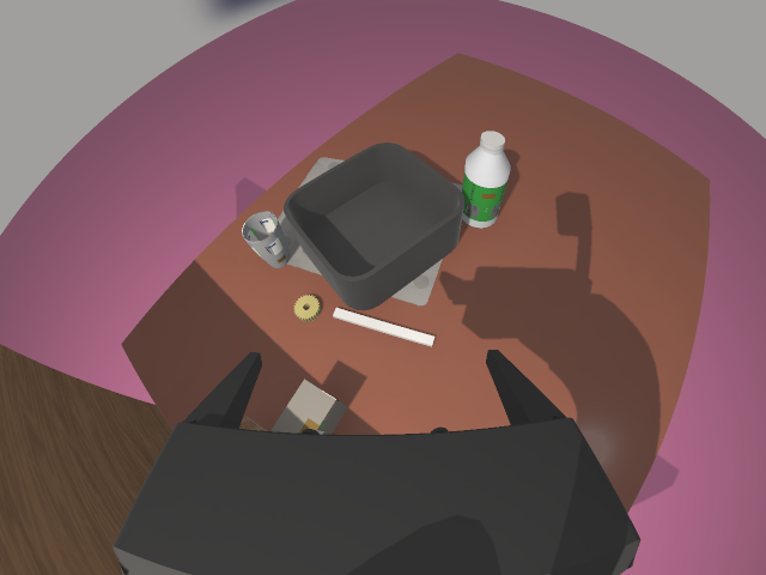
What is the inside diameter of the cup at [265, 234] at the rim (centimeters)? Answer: About 4.8 centimetres
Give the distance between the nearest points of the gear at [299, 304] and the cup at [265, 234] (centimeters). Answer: About 6.2 centimetres
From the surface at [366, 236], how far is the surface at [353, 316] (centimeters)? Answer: About 12.3 centimetres
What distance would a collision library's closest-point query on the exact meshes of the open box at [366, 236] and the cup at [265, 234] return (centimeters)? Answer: About 1.2 centimetres
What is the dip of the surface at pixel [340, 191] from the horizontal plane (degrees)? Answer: About 90°
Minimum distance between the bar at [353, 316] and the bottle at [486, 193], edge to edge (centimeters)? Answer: About 17.9 centimetres
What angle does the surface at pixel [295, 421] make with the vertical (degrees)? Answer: About 90°
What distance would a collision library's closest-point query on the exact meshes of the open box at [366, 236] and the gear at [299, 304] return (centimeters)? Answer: About 2.5 centimetres
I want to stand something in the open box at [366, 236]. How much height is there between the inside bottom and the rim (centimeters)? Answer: About 7.4 centimetres
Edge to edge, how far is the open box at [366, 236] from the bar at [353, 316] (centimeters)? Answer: About 0.6 centimetres
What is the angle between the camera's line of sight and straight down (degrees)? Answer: About 28°
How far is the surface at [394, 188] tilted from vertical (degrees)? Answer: About 89°
